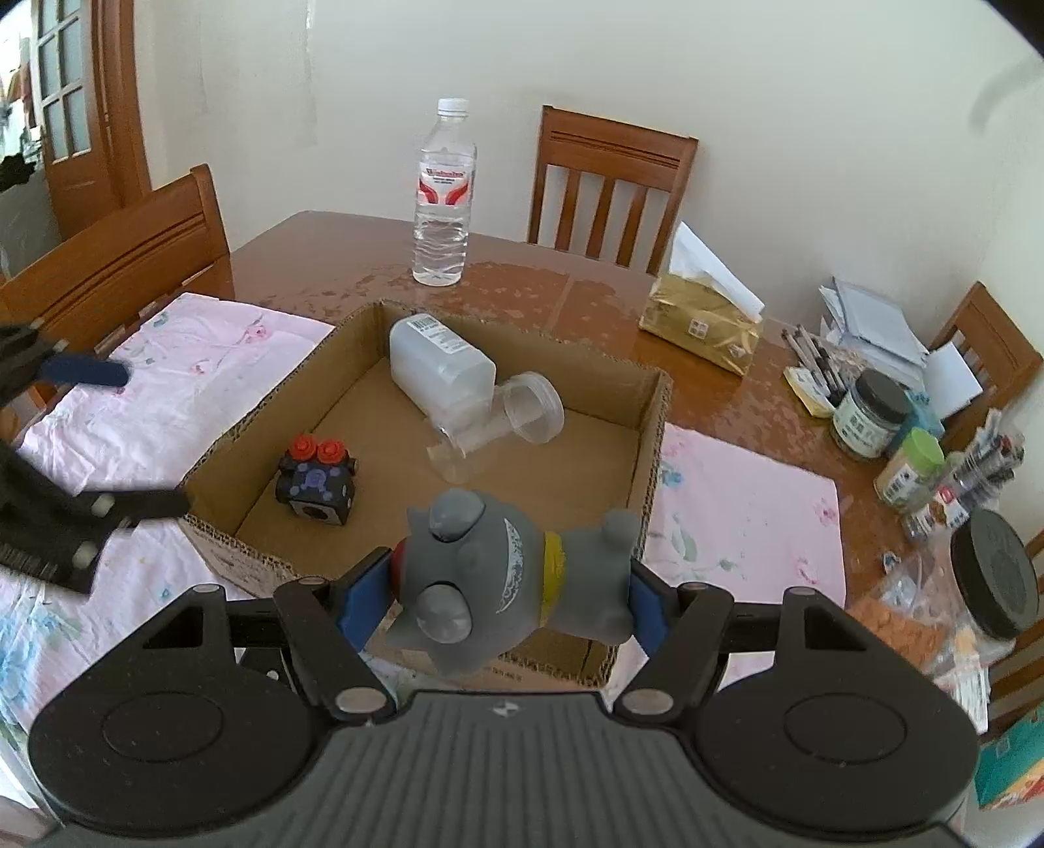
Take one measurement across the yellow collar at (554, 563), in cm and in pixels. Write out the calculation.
Real size ~ 2.0 cm
Endpoints: (551, 611), (556, 533)
Size in pixels = sqrt((556 - 551)**2 + (611 - 533)**2) = 78 px
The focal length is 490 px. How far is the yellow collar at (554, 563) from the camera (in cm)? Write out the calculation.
Distance from the camera = focal length * real size / size in pixels = 490 * 2.0 / 78 = 12.6 cm
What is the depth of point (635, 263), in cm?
117.8
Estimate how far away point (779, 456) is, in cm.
41.2
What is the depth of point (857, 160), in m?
0.816
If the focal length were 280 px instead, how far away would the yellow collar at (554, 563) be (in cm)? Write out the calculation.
Distance from the camera = focal length * real size / size in pixels = 280 * 2.0 / 78 = 7.2 cm
